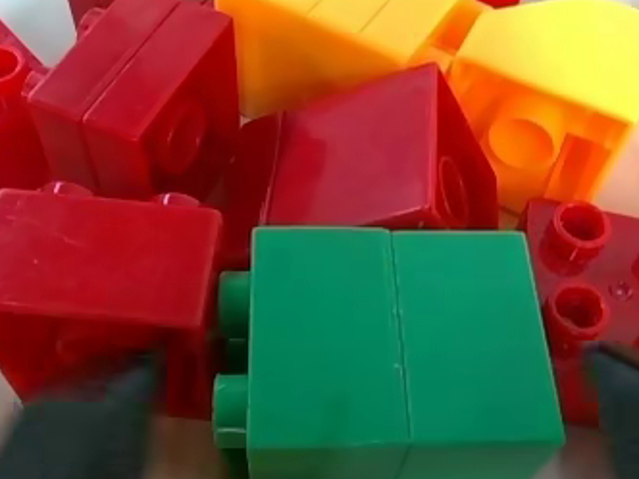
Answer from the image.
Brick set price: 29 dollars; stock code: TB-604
> 20 cm — is point (166,156) closer than that to the camera? Reply YES or NO.
YES
> In this photo, does point (104,362) lie less than 20 cm from the point the shot was taken from? Reply YES or NO.
YES
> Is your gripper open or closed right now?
Open
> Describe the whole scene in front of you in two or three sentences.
A jumble of toy building bricks in red, green and yellow-orange fills the view. A green piece with a seam across it lies in the foreground, with red bricks around it and yellow-orange ones at the back. Blurry dark gripper fingers show at the lower left and right edges.
> Depth-wise, how much farther is point (245,100) than point (208,233) (centimeters)?
about 5 cm
> Which sits further from the lens, point (555,54) or the green block at (393,368)?
point (555,54)
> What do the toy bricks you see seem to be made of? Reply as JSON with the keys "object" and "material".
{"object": "toy bricks", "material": "plastic"}
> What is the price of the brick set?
29 dollars
